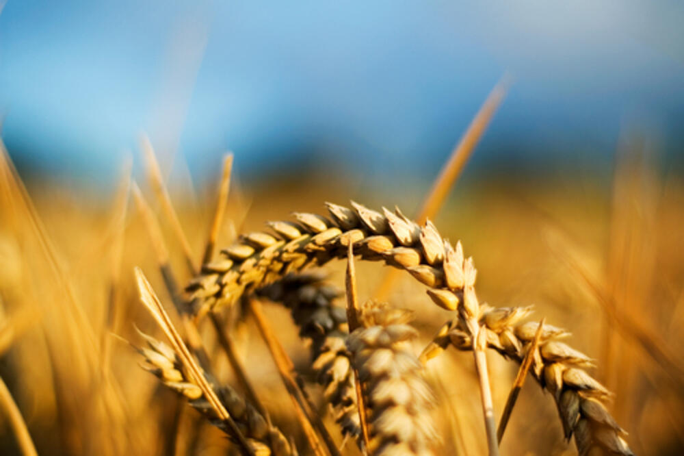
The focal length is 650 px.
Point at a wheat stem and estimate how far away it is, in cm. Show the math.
Location: (353, 326)
Endpoints: (349, 244), (365, 450)
Span in pixels = sqrt((365 - 349)**2 + (450 - 244)**2) = 207 px
Physical span ~ 4.8 cm
Depth = focal length * physical span / span in pixels = 650 * 4.8 / 207 = 15.1 cm
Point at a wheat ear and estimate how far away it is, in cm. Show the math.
Location: (322, 339)
Endpoints: (297, 274), (359, 435)
Span in pixels = sqrt((359 - 297)**2 + (435 - 274)**2) = 173 px
Physical span ~ 5.0 cm
Depth = focal length * physical span / span in pixels = 650 * 5.0 / 173 = 18.8 cm
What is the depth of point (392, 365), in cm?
13.0
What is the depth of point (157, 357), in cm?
15.9
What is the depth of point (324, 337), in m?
0.19
